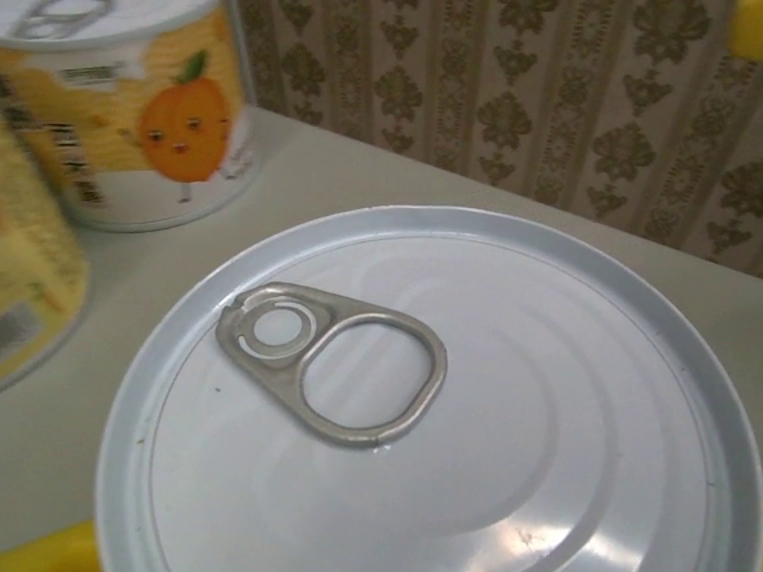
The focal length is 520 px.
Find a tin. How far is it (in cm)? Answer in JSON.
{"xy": [568, 487], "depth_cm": 5.6}
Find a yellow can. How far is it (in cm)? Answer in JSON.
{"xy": [35, 270], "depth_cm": 13.1}
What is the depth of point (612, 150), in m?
0.583
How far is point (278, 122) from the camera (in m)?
0.225
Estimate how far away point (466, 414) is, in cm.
6.3
